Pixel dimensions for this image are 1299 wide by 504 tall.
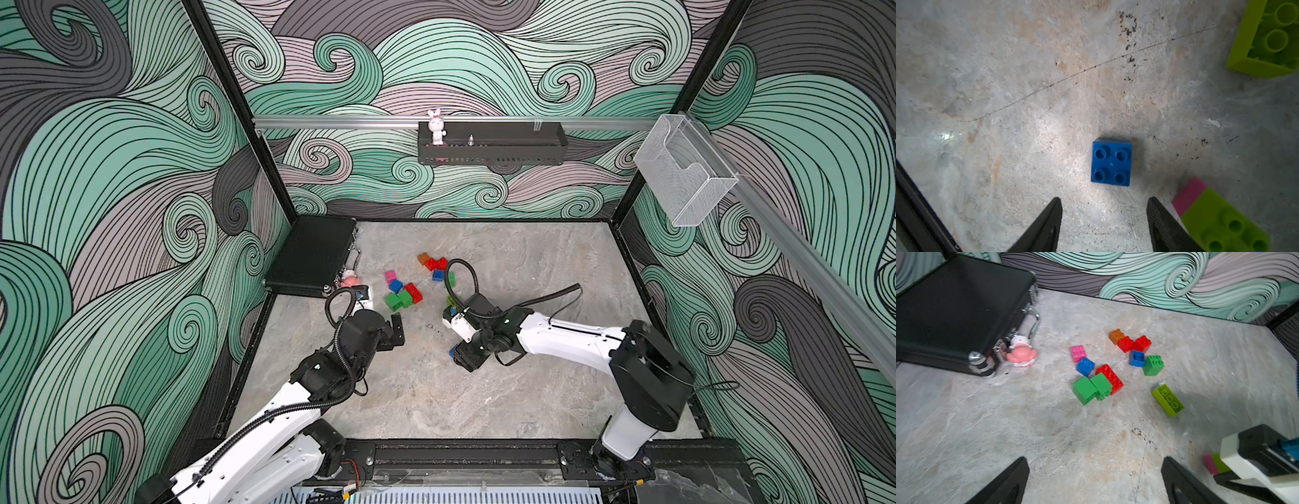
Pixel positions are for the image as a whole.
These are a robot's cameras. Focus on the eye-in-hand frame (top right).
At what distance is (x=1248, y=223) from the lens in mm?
82

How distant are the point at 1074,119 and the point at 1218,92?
0.405 feet

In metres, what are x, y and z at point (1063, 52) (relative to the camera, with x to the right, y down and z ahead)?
(-0.035, -0.063, 0.132)

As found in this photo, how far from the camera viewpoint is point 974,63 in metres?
0.146

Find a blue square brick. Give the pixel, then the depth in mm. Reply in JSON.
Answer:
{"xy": [1111, 162], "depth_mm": 111}

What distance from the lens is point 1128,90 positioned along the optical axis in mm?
126

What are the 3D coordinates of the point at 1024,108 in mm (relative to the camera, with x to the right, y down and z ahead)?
(-77, -15, 141)

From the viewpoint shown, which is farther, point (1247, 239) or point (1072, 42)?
point (1072, 42)

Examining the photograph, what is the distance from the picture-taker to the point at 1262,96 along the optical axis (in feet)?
0.369

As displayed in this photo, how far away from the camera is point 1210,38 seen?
0.115 meters

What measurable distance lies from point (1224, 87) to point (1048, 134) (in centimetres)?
15.9

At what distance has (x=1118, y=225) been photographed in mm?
134

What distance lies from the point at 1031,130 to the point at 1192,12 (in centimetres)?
17.3

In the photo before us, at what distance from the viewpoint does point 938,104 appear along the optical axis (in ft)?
0.511

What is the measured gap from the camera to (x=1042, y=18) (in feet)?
0.437

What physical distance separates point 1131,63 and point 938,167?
23.5 cm

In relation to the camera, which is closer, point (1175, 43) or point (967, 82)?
point (1175, 43)

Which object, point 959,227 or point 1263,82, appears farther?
point 959,227
